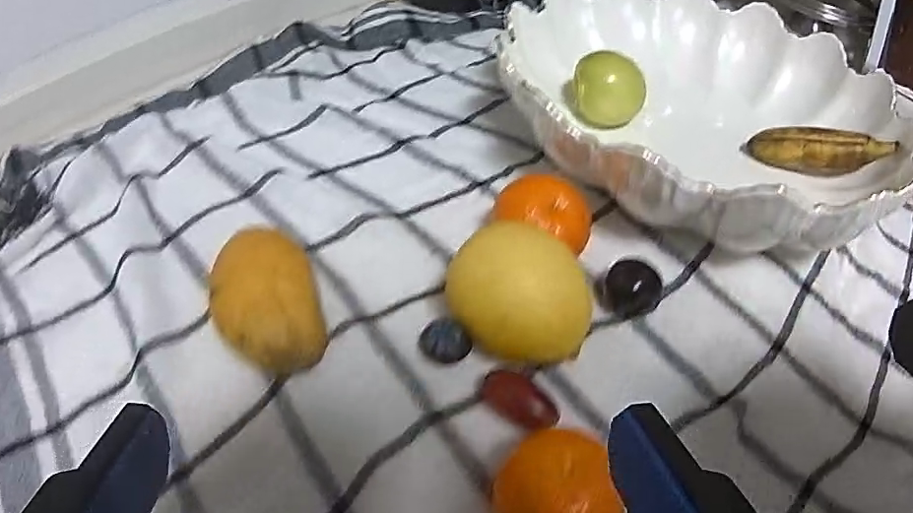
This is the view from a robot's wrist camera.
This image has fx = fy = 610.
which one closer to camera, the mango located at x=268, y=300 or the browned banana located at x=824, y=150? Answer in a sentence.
Of the mango located at x=268, y=300 and the browned banana located at x=824, y=150, the camera is closer to the mango.
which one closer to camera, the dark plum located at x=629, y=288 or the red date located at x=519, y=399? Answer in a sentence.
Of the dark plum located at x=629, y=288 and the red date located at x=519, y=399, the camera is closer to the red date.
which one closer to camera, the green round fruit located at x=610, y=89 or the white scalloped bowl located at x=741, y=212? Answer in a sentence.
Of the green round fruit located at x=610, y=89 and the white scalloped bowl located at x=741, y=212, the camera is closer to the white scalloped bowl.
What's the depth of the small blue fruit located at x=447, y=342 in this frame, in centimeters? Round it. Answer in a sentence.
The z-distance from the camera to the small blue fruit located at x=447, y=342 is 25 centimeters.
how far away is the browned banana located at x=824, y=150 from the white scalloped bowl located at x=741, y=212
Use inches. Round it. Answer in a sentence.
The segment joining the white scalloped bowl located at x=741, y=212 and the browned banana located at x=824, y=150 has a length of 5 inches.
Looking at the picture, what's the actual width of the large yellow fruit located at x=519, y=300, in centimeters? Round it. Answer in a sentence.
The width of the large yellow fruit located at x=519, y=300 is 6 centimeters.
